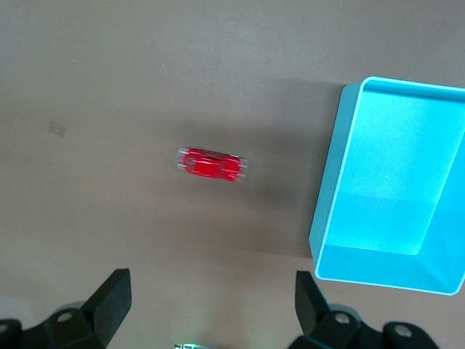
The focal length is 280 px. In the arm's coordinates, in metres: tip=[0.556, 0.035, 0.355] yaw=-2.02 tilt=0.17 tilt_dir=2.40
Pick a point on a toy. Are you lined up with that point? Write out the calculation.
Toy: at (213, 165)
Spot straight below the gripper: (236, 153)
Offset right in the picture: about -0.038 m
Offset up in the picture: about -0.014 m
Picture right, in the arm's axes = (cos(yaw), sin(yaw)) = (cos(-2.02), sin(-2.02)) = (-0.434, -0.901)
Picture up, in the arm's axes = (-sin(yaw), cos(yaw)) = (0.901, -0.434)
Move = offset right * picture right + offset up * picture up = -0.038 * (-0.434, -0.901) + (-0.014) * (0.901, -0.434) = (0.004, 0.040) m
Target = tip + move = (0.556, 0.035) + (0.004, 0.040) = (0.560, 0.075) m
Length of the move = sqrt(0.004^2 + 0.040^2) = 0.040 m
Lined up (within 0.02 m)? 0.040 >= 0.02, so no
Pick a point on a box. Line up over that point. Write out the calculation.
Box: at (333, 189)
Spot straight below the gripper: (236, 153)
Offset right in the picture: about 0.152 m
Offset up in the picture: about -0.040 m
Picture right, in the arm's axes = (cos(yaw), sin(yaw)) = (cos(-2.02), sin(-2.02)) = (-0.434, -0.901)
Picture up, in the arm's axes = (-sin(yaw), cos(yaw)) = (0.901, -0.434)
Move = offset right * picture right + offset up * picture up = 0.152 * (-0.434, -0.901) + (-0.040) * (0.901, -0.434) = (-0.102, -0.120) m
Target = tip + move = (0.556, 0.035) + (-0.102, -0.120) = (0.454, -0.085) m
Length of the move = sqrt((-0.102)^2 + (-0.120)^2) = 0.157 m
Already lined up (within 0.02 m)? 0.157 >= 0.02, so no
